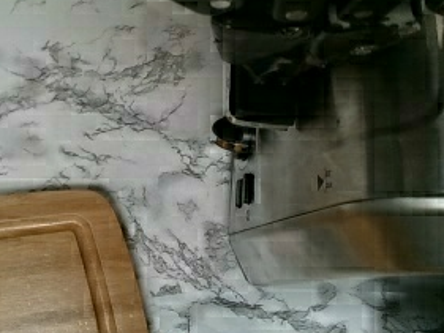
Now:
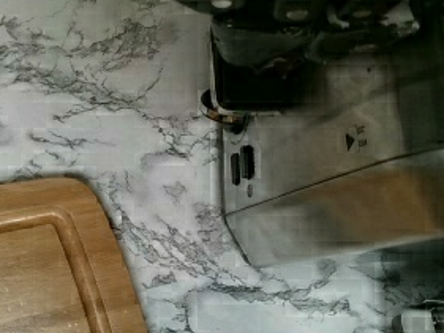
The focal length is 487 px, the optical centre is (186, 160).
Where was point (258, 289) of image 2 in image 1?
[258, 307]
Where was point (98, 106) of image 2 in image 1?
[124, 126]
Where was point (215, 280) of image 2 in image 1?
[218, 294]
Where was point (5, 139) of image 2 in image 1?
[40, 151]
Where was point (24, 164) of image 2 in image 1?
[54, 175]
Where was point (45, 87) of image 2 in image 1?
[78, 106]
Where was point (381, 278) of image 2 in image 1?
[380, 307]
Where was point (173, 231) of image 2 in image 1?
[182, 245]
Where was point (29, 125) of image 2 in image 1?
[61, 140]
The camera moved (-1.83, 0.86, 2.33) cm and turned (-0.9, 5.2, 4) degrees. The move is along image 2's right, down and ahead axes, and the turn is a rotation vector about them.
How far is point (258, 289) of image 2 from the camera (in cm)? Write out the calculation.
In image 1: (258, 307)
Lens distortion: small
Without the rotation = (258, 307) rotated by (0.9, -5.2, -4) degrees = (223, 293)
Shift in x = 223 − 258 = -35 px
Pixels from centre = 223 − 186 = 37 px
Depth = (focal length × move right − pixels from centre × move ahead) / shift = (487 × (-1.83) − 37 × 2.33) / (-35) = (-891.21 − 86.21) / (-35) = -977.42 / (-35) = 27.9 cm
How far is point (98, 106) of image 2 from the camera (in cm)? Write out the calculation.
In image 1: (124, 126)
Lens distortion: small
Without the rotation = (124, 126) rotated by (0.9, -5.2, -4) degrees = (76, 124)
Shift in x = 76 − 98 = -22 px
Pixels from centre = 76 − 186 = -110 px
Depth = (focal length × move right − pixels from centre × move ahead) / shift = (487 × (-1.83) − (-110) × 2.33) / (-22) = (-891.21 − (-256.3)) / (-22) = -634.91 / (-22) = 28.9 cm
